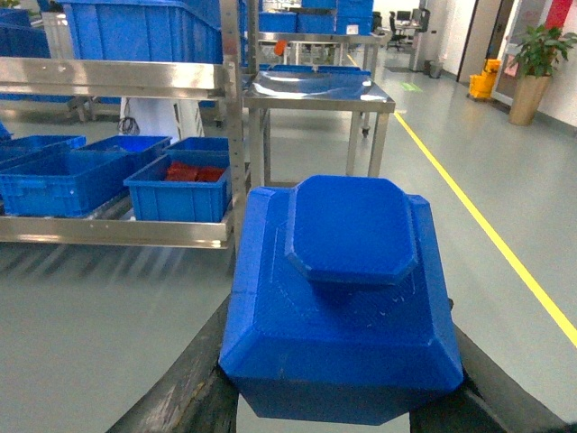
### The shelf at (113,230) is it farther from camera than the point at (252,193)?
yes

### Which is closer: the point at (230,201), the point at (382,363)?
point at (382,363)

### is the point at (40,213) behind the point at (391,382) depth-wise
yes

